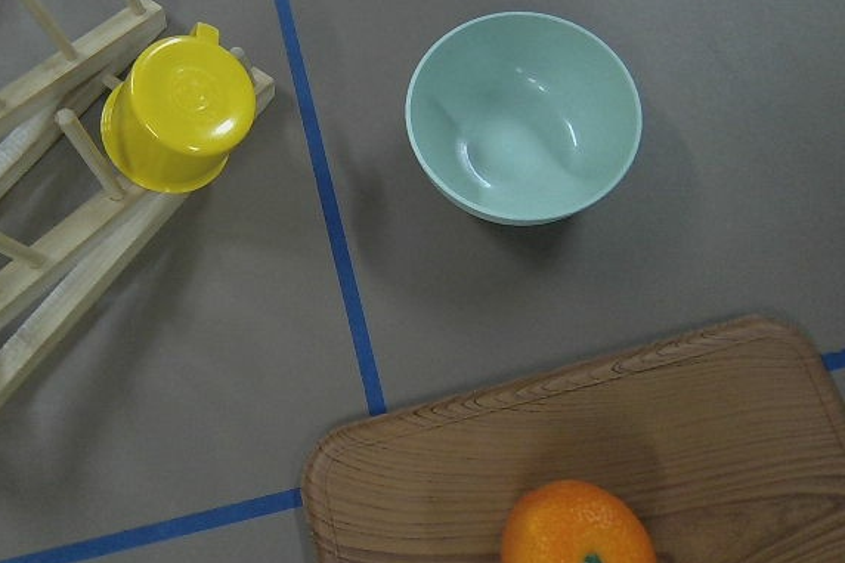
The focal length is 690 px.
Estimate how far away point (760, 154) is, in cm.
44.3
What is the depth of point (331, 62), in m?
0.480
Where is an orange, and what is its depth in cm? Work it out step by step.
Position in the image: (570, 531)
Endpoints: (504, 529), (644, 529)
Span in the image = 644 - 504 = 140 px
Real span ≈ 6.6 cm
Depth = focal length * real span / span in the image = 690 * 6.6 / 140 = 32.5 cm
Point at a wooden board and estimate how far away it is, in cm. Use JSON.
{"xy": [712, 427], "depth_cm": 37.5}
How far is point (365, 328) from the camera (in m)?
0.417
